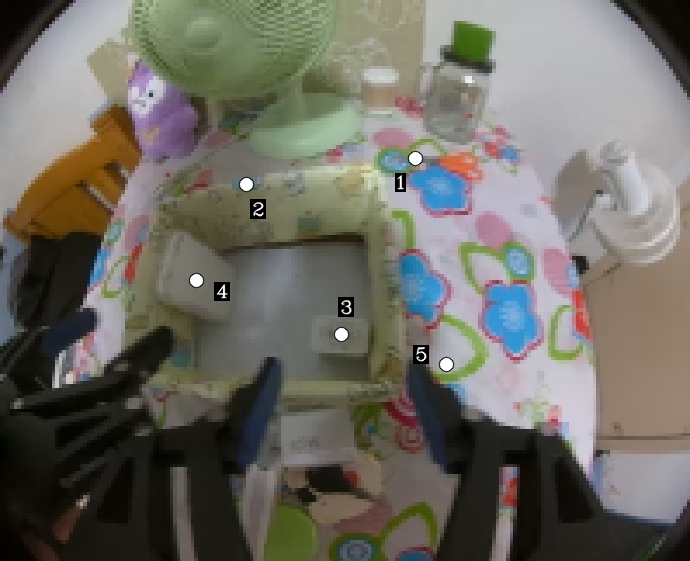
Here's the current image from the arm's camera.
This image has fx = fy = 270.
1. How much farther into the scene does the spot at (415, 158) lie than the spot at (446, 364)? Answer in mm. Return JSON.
{"answer_mm": 89}
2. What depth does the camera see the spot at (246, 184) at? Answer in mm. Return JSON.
{"answer_mm": 183}
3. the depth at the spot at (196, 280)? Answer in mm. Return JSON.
{"answer_mm": 196}
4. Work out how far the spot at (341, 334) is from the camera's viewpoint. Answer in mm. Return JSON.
{"answer_mm": 186}
